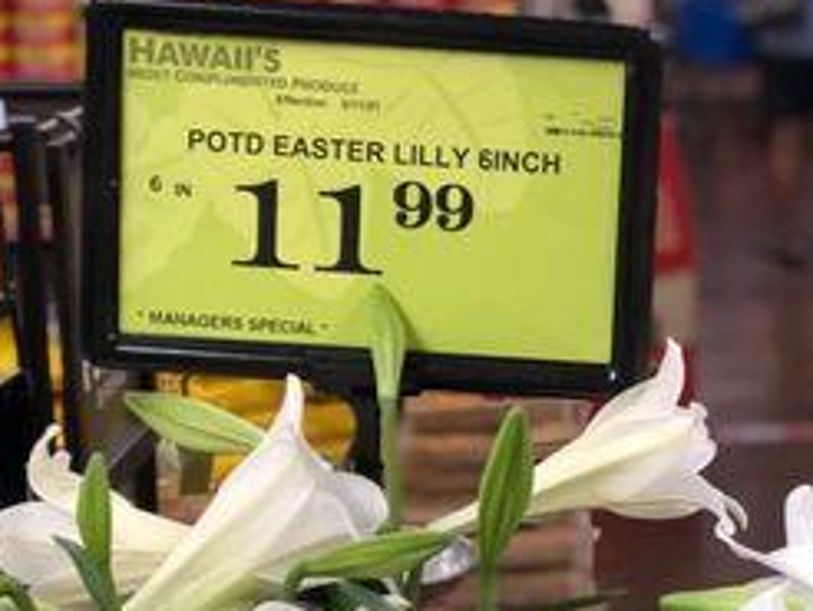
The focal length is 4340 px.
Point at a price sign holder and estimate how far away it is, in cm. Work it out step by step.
Position in the image: (368, 189)
Edges: (84, 163), (652, 216)
Apparent size = √((652 - 84)² + (216 - 163)²) = 570 px
Real size ≈ 20.0 cm
Depth = focal length × real size / apparent size = 4340 × 20.0 / 570 = 152.3 cm
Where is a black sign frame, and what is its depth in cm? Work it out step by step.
Position in the image: (414, 37)
Edges: (84, 156), (652, 216)
Apparent size = √((652 - 84)² + (216 - 156)²) = 571 px
Real size ≈ 20.0 cm
Depth = focal length × real size / apparent size = 4340 × 20.0 / 571 = 152.0 cm
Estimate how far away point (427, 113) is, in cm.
152.1
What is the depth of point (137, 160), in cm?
155.7
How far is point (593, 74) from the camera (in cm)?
151.2
